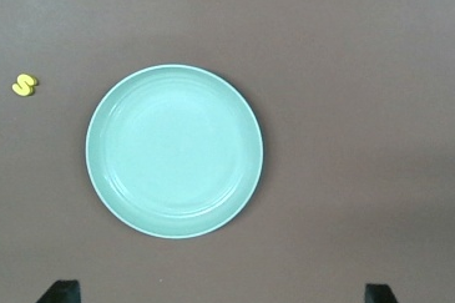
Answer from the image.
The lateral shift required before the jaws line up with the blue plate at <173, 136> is 3.3 inches left.
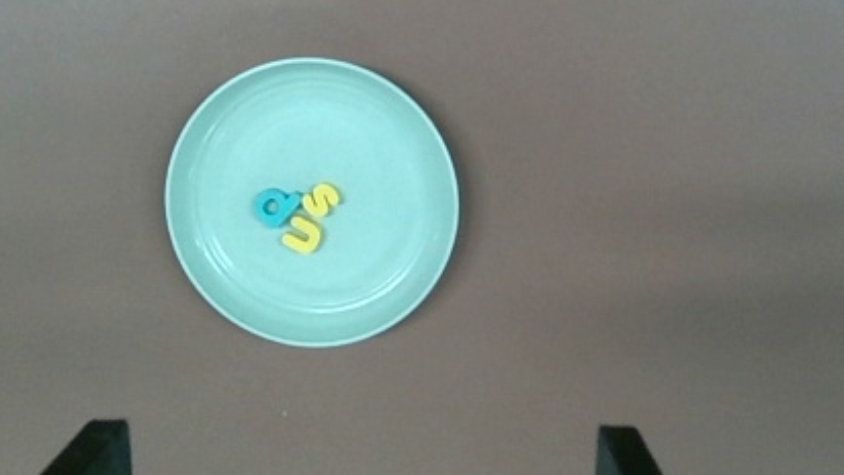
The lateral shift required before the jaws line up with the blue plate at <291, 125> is 3.0 inches left.
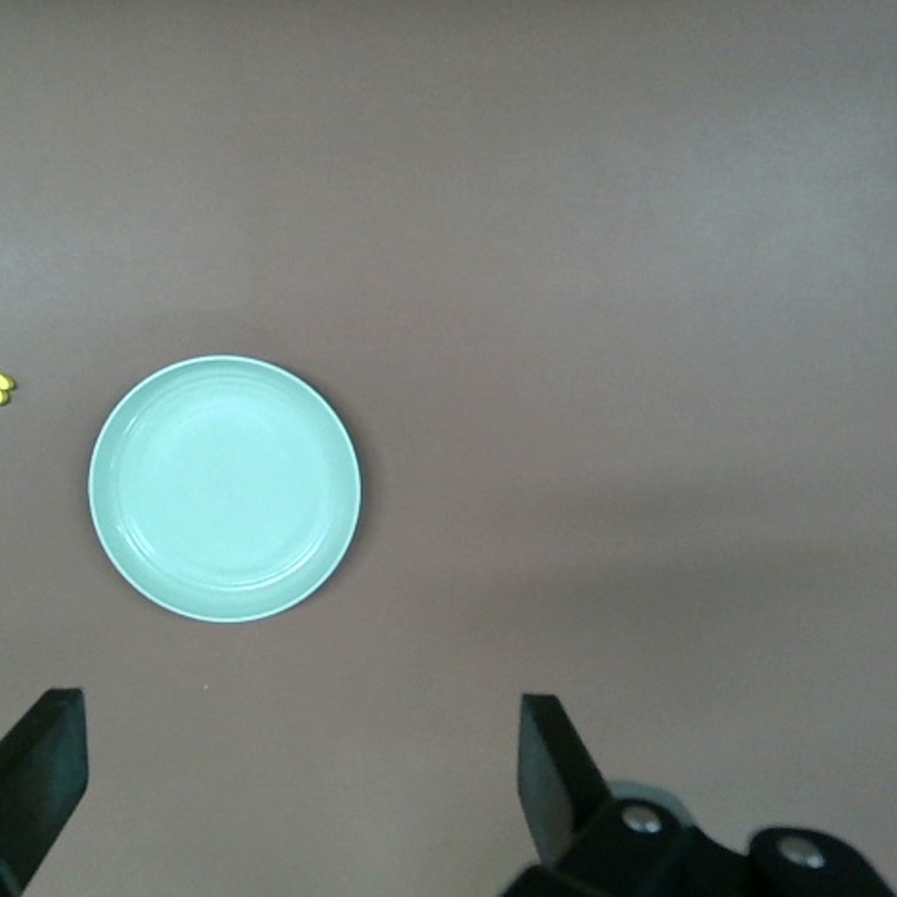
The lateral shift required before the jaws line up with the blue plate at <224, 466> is 3.4 inches left.
